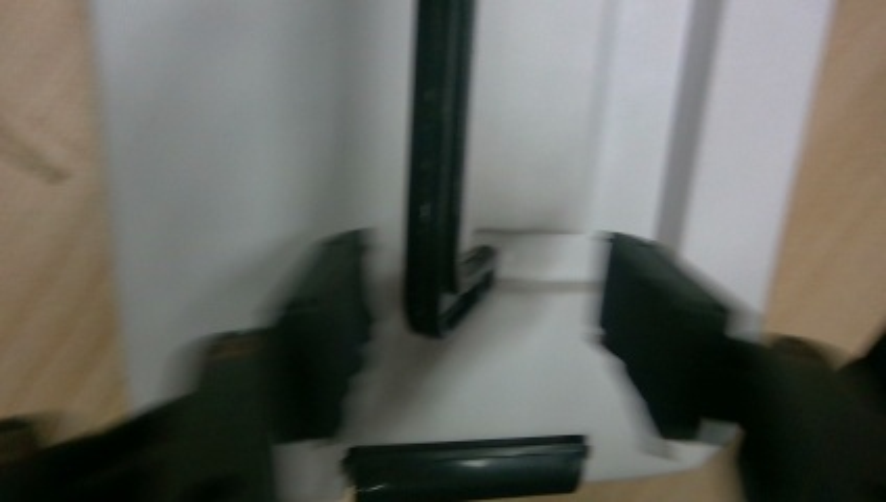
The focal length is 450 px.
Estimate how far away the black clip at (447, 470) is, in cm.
13.5
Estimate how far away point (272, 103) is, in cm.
10.9
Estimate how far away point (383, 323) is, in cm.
12.4
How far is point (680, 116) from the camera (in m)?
0.127
